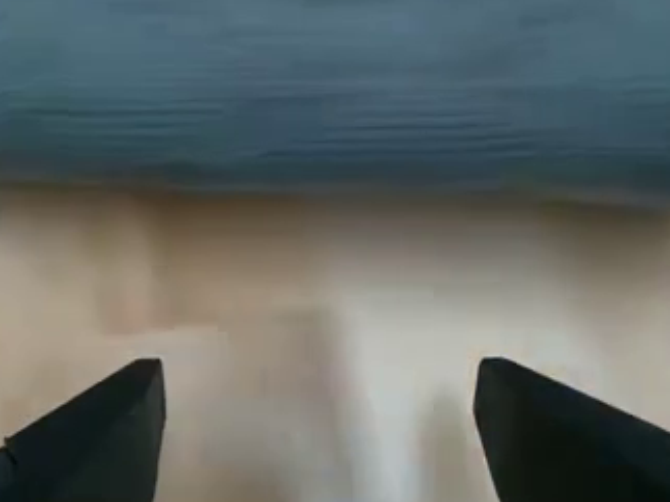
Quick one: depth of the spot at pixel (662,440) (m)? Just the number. 0.079
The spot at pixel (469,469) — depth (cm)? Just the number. 12.4
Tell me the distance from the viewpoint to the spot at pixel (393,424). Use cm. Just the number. 12.6
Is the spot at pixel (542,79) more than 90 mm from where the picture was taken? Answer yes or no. Yes
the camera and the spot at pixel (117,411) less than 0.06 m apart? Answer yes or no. No
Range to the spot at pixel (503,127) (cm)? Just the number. 11.8
